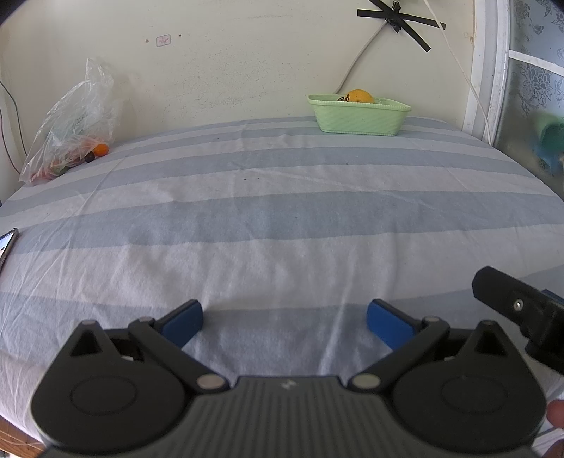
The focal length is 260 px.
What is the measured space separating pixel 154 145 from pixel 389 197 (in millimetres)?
408

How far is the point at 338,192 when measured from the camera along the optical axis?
244 mm

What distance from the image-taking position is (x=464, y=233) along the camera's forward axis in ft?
0.644

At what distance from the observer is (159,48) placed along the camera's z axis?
399 mm

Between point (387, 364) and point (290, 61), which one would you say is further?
point (290, 61)

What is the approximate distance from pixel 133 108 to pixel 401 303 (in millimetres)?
640

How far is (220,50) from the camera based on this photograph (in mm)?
428

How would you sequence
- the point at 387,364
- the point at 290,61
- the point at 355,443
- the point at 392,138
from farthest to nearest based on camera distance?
the point at 290,61 > the point at 392,138 > the point at 387,364 > the point at 355,443

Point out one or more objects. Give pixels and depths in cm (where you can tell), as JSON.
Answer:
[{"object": "light green basket", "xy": [358, 118], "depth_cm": 37.2}, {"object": "clear plastic bag", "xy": [71, 127]}, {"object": "small orange fruit", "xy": [101, 150], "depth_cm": 42.2}, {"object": "phone", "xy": [8, 245]}]

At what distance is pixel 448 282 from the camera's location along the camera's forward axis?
0.160 meters

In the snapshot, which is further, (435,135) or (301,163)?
(435,135)

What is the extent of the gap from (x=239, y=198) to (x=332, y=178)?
0.322 feet

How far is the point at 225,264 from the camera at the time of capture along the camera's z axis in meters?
0.182

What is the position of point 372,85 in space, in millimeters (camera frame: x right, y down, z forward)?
(192, -355, 505)

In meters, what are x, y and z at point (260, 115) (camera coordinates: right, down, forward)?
(-0.062, -0.278, 0.538)

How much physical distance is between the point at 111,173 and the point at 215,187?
21.4cm

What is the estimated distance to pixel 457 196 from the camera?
238 mm

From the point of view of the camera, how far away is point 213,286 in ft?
0.545
